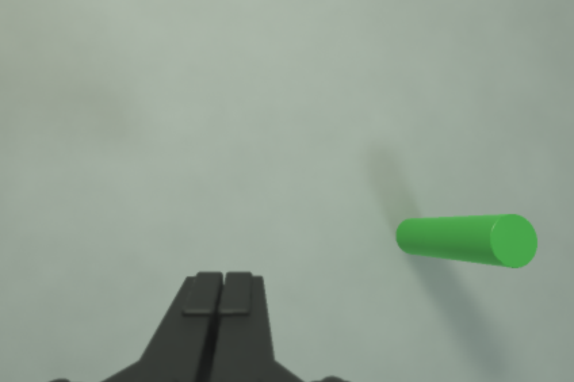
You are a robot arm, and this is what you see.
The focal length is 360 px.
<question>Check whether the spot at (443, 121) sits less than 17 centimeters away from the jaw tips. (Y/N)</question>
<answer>N</answer>
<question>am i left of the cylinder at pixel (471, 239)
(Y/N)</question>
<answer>Y</answer>
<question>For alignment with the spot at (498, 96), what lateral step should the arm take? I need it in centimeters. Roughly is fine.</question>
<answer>20 centimeters to the right, approximately.</answer>
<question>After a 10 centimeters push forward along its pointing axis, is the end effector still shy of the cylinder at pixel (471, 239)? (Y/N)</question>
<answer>N</answer>
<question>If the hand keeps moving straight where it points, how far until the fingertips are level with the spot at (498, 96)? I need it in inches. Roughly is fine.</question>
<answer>8 inches more.</answer>
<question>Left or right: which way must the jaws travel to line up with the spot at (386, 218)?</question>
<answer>Looks like right.</answer>
